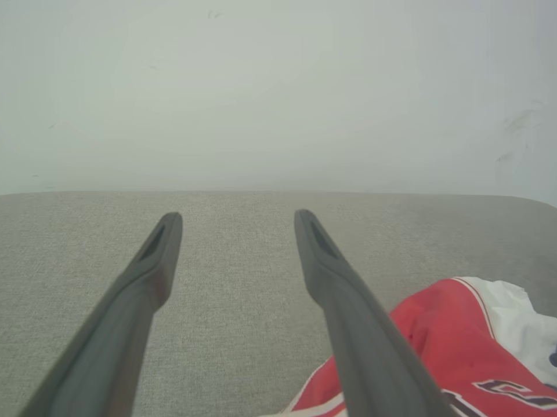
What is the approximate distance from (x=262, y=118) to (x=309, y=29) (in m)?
0.18

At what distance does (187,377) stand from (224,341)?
0.04 meters

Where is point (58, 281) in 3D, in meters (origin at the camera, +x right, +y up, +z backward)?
(-0.215, -0.072, -0.255)

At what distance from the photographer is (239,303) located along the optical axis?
26.5 centimetres

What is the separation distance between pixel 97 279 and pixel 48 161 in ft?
1.42

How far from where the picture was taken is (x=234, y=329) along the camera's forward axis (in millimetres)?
243

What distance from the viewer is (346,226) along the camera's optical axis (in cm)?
40.0

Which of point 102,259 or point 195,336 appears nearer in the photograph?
point 195,336

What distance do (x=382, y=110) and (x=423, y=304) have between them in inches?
18.74

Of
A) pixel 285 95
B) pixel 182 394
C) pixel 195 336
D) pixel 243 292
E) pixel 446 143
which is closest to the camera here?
pixel 182 394

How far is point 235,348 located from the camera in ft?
0.75

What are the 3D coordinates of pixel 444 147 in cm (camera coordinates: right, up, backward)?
(39.3, 14.5, -70.0)

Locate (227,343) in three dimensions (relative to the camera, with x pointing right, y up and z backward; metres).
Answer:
(-0.042, -0.111, -0.232)

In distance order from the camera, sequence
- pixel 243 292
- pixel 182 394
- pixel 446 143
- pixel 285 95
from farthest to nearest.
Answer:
1. pixel 446 143
2. pixel 285 95
3. pixel 243 292
4. pixel 182 394

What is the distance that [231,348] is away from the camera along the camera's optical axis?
0.753 feet

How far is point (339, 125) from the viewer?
61.3 centimetres

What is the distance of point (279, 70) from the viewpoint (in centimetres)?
52.8

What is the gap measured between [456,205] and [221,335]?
459mm

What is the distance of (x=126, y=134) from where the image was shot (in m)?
0.53

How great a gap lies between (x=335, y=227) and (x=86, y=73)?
0.50 metres

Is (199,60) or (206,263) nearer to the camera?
(206,263)

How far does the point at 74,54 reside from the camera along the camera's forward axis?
0.44 meters
